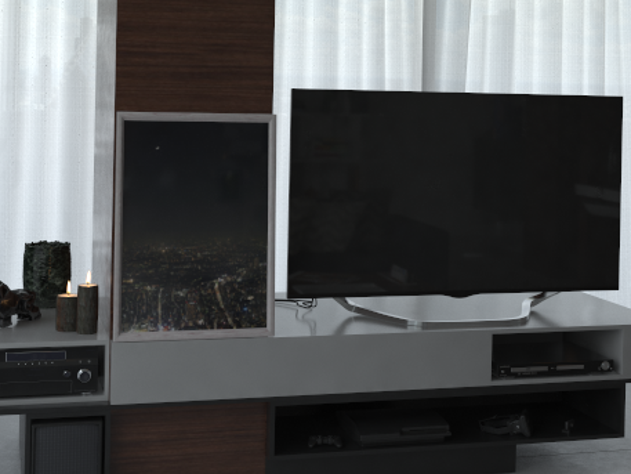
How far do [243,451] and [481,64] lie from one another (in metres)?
2.39

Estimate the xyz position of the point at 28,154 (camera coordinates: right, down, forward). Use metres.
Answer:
(-1.21, -0.35, 5.20)

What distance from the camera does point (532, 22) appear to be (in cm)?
564

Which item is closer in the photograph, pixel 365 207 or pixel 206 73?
pixel 206 73

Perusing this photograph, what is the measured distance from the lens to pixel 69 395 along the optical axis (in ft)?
12.6

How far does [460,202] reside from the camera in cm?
423

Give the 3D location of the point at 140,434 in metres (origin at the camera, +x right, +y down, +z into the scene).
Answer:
(-0.54, 0.60, 3.90)

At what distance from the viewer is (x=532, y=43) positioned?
5653mm

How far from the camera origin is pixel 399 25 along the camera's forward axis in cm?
549

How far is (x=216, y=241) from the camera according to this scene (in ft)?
12.7

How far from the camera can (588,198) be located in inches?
172

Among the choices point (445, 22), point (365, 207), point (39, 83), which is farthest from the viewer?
point (445, 22)

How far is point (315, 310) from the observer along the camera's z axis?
4.41 meters

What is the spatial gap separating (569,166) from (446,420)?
3.28ft

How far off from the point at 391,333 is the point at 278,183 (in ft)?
5.31

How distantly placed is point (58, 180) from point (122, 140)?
5.20ft

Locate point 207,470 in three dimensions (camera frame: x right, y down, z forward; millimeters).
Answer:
(-336, 727, 3963)

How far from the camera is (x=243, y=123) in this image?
386 centimetres

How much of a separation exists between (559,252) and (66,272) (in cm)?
174

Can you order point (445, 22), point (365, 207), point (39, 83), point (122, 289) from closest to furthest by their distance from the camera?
point (122, 289)
point (365, 207)
point (39, 83)
point (445, 22)

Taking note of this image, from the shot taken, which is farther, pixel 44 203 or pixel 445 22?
pixel 445 22

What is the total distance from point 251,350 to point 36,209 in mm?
1697

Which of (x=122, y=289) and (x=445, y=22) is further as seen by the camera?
(x=445, y=22)
